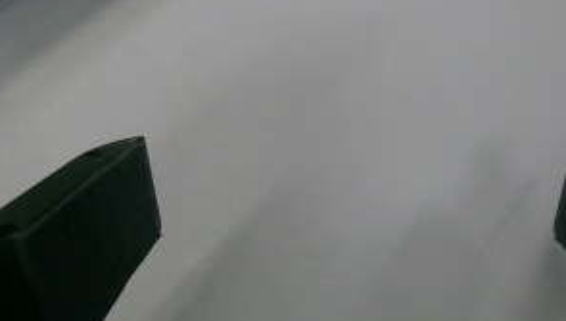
please estimate depth for the surface at (259, 275)
[millimeters] Digits only.
118
please estimate depth for the surface at (83, 77)
[millimeters] Digits only.
162
please estimate depth for the surface at (334, 291)
[millimeters] Digits only.
113
please estimate depth for the surface at (524, 308)
[millimeters] Digits only.
102
please estimate depth for the surface at (476, 8)
[millimeters] Digits only.
148
please estimate depth for the surface at (160, 120)
[millimeters] Digits only.
148
Say the depth of the surface at (71, 283). [millimeters] Digits only.
71
